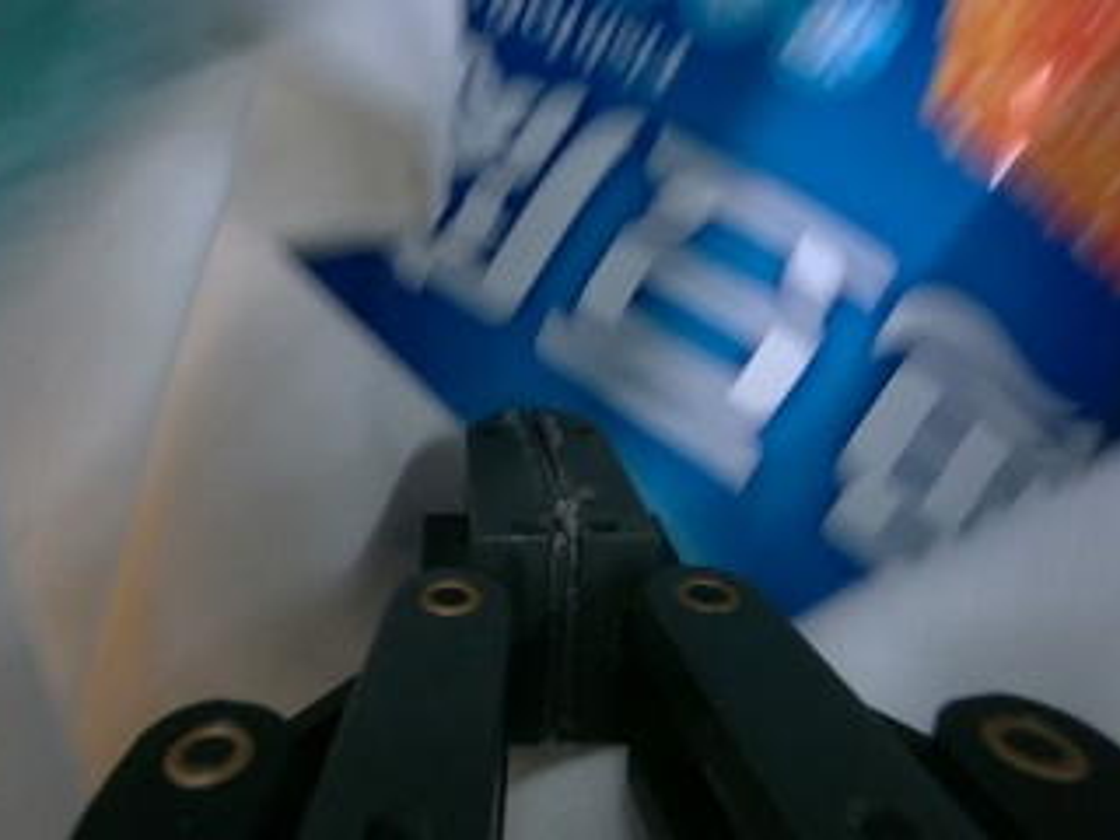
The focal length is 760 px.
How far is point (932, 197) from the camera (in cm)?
10.5
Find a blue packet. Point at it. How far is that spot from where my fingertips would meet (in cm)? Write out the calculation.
Where the fingertips would meet: at (534, 470), depth: about 11.4 cm
Blue packet: at (719, 267), depth: about 10.9 cm
Forward = object depth - fingertip depth = 10.9 - 11.4 = -0.5 cm
Right of the fingertips: about 2.6 cm
Down from the fingertips: about -2.9 cm
Straight-line distance = sqrt(forward^2 + right^2 + down^2) = sqrt((-0.5)^2 + 2.6^2 + (-2.9)^2) = 3.9 cm
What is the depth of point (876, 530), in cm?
10.6
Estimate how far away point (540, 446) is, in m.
0.092
